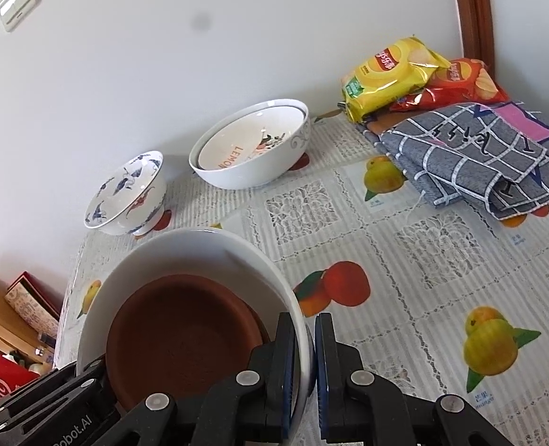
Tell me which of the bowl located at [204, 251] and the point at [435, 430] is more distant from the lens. Looks like the bowl located at [204, 251].
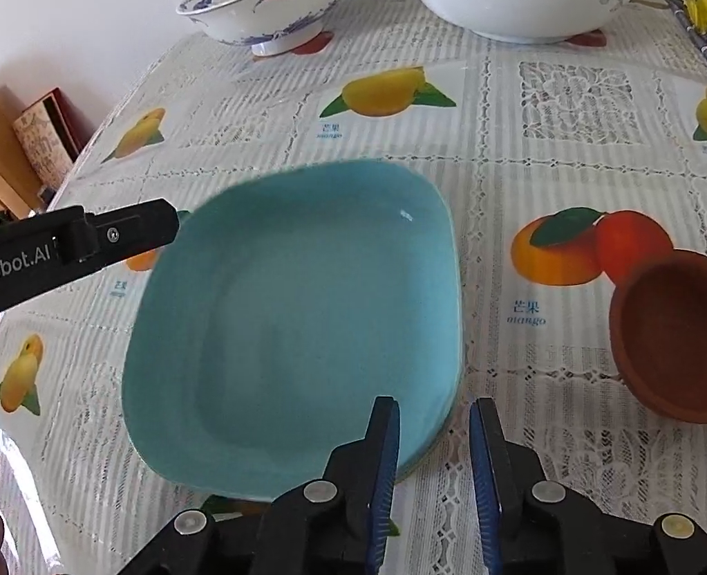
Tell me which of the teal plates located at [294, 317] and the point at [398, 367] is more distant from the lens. Looks like the teal plates located at [294, 317].
